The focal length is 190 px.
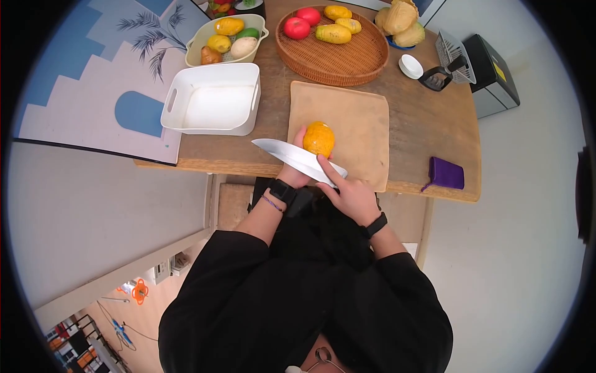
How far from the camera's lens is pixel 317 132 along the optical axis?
14.57 inches

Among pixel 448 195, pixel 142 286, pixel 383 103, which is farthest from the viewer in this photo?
pixel 142 286

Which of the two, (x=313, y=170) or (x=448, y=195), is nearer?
(x=313, y=170)

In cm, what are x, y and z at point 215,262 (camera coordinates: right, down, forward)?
(-15.3, 12.0, 30.6)

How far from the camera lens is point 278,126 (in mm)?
460

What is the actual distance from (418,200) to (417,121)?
3.441 feet

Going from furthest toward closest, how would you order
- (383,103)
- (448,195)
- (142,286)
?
(142,286)
(448,195)
(383,103)

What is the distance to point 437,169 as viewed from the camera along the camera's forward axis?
18.06 inches

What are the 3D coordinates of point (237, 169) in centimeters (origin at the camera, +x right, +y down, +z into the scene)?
(-15.6, -6.7, 45.8)

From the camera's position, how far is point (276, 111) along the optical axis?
46.3 cm

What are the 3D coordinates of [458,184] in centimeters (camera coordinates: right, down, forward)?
(51.4, -3.6, 46.1)

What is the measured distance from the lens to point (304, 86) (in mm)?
442

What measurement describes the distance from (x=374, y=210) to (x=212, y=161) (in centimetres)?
41.4

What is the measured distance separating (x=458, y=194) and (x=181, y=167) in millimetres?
903

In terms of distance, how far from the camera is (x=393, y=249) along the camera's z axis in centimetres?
36.8

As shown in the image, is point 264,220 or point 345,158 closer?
point 264,220

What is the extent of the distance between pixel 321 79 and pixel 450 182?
49.2cm

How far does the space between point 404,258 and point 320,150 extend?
12.00 inches

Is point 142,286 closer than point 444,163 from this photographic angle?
No

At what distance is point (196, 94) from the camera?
438mm

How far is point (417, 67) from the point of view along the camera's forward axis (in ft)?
1.425

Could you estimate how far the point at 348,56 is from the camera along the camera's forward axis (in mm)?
459

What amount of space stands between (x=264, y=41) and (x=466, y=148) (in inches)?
31.76
